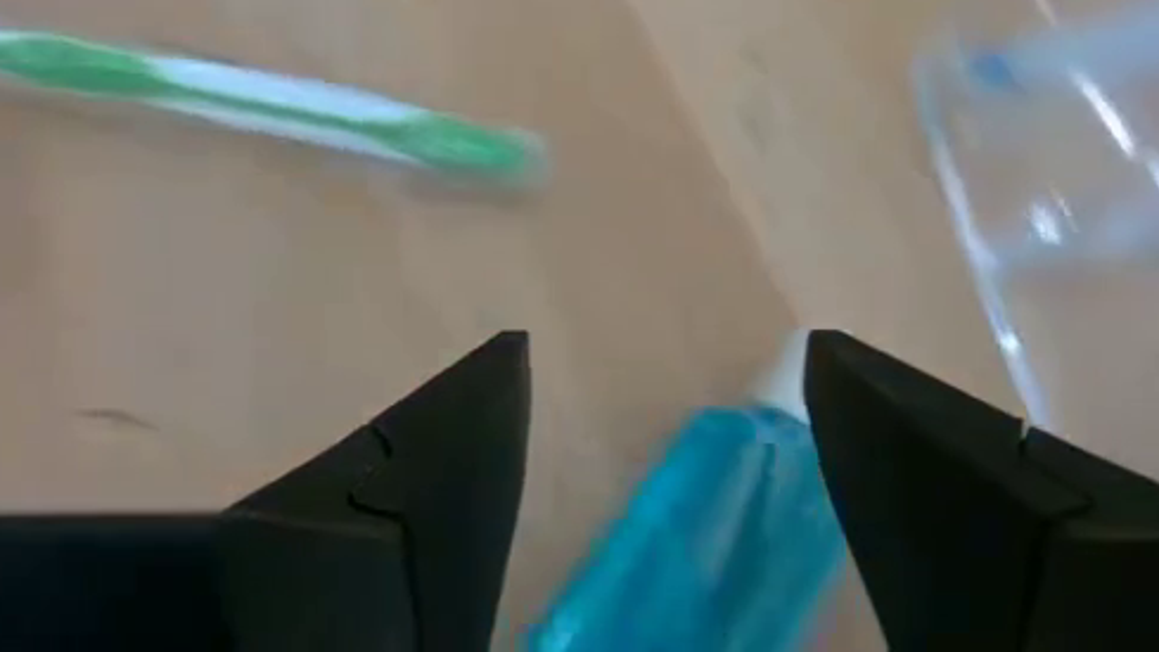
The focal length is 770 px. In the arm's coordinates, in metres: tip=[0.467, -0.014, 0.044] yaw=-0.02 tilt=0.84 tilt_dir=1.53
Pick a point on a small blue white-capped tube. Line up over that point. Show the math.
Small blue white-capped tube: at (698, 496)
Going straight down, the gripper lands at: (642, 430)
Error right in the picture ≈ 0.009 m
Error up in the picture ≈ -0.013 m
Picture right, in the arm's axes = (cos(yaw), sin(yaw)) = (cos(-0.02), sin(-0.02)) = (1.000, -0.020)
Picture up, in the arm's axes = (-sin(yaw), cos(yaw)) = (0.020, 1.000)
Move = error right × picture right + error up × picture up = 0.009 × (1.000, -0.020) + (-0.013) × (0.020, 1.000) = (0.009, -0.013) m
Goal = tip + move = (0.467, -0.014) + (0.009, -0.013) = (0.476, -0.027) m
Length of the move = √(0.009² + (-0.013)²) = 0.016 m
Lined up to begin with (within 0.02 m)? 0.016 < 0.02, so yes
